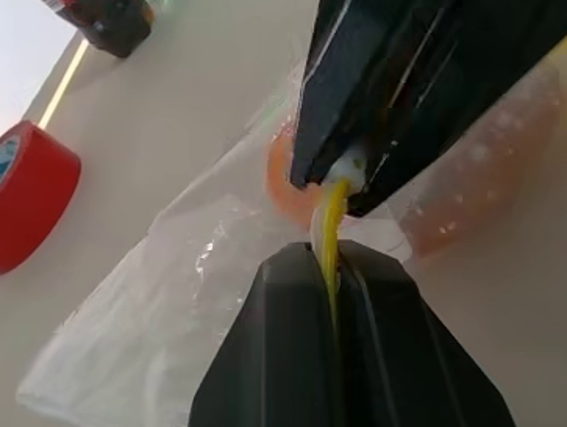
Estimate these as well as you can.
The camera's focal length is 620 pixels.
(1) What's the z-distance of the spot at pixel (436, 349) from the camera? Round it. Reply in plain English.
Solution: 0.07 m.
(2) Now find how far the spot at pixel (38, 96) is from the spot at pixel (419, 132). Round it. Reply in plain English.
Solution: About 0.70 m apart.
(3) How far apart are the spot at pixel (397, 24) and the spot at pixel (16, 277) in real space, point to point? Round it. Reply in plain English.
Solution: They're about 0.45 m apart.
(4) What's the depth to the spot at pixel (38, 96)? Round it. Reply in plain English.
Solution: Somewhere near 0.70 m.
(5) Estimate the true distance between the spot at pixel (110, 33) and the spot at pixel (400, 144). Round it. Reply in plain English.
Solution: Somewhere around 0.52 m.
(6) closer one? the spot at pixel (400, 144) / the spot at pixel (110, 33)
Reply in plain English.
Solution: The spot at pixel (400, 144) sits closer.
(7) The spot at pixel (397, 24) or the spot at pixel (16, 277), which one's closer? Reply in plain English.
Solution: The spot at pixel (397, 24) is the nearer one.
